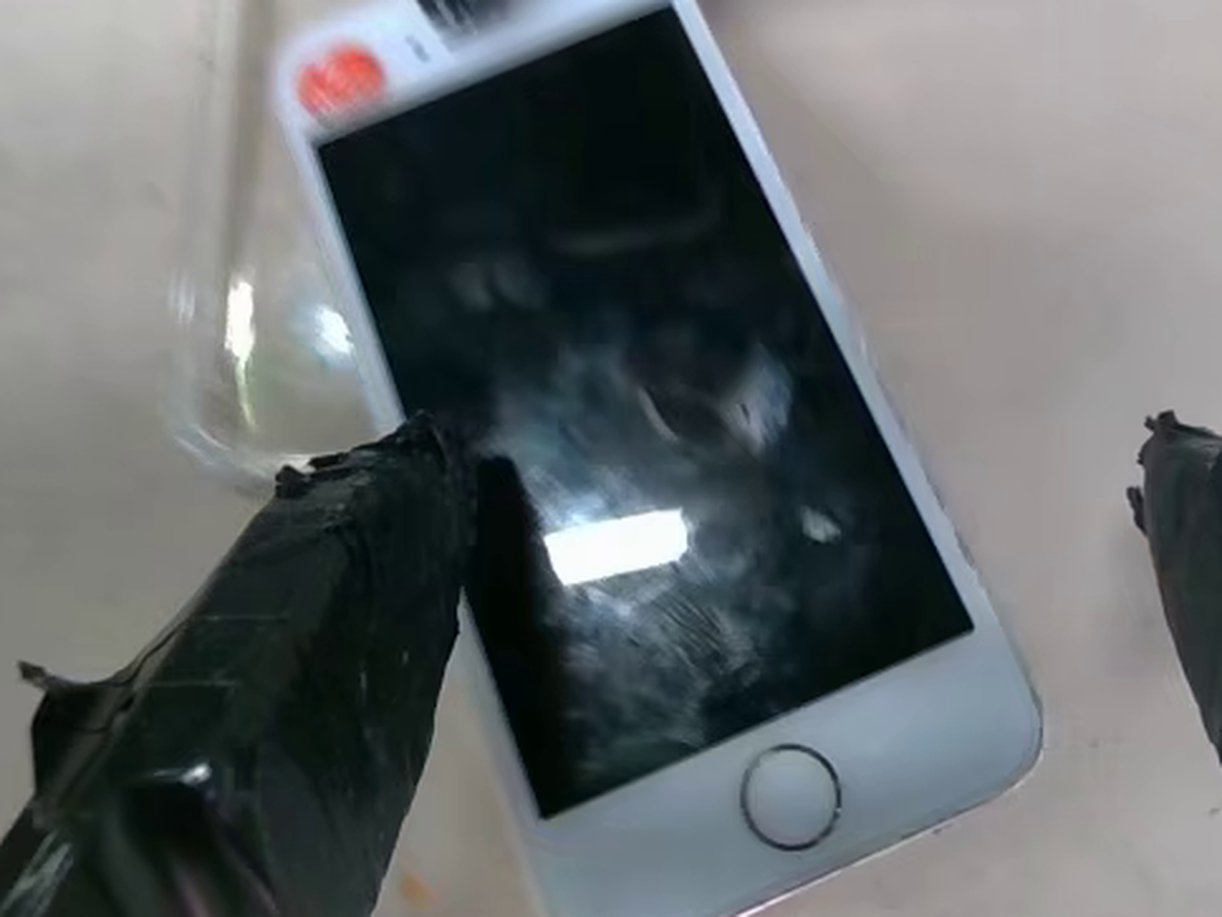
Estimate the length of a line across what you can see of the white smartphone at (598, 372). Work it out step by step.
Real size ≈ 10.5 cm
Edge pixels: (448, 34), (821, 875)
Apparent size = √((821 - 448)² + (875 - 34)²) = 920 px
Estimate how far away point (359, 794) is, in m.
0.07
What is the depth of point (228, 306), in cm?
13.8
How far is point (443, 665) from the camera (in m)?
0.09
